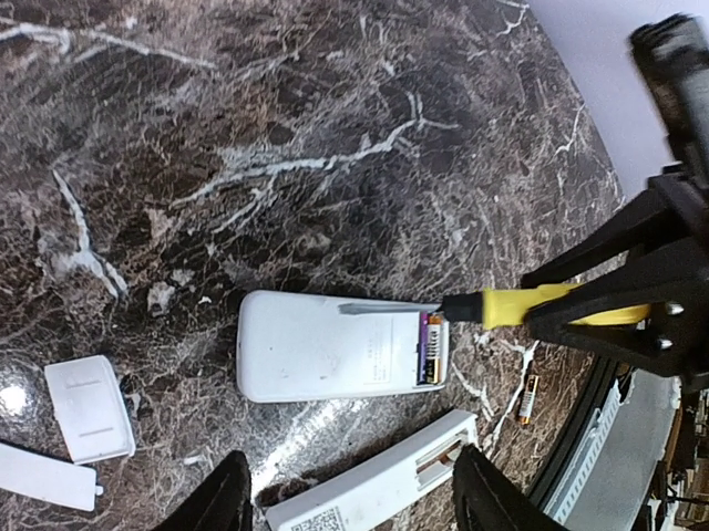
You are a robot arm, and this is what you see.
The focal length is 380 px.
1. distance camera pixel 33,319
0.133 m
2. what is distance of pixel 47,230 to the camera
0.140 m
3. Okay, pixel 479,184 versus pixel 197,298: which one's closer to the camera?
pixel 197,298
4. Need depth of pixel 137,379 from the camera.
0.155 m
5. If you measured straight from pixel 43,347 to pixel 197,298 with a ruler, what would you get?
0.082 m
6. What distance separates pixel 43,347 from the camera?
0.134 m
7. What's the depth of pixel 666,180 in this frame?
0.129 m
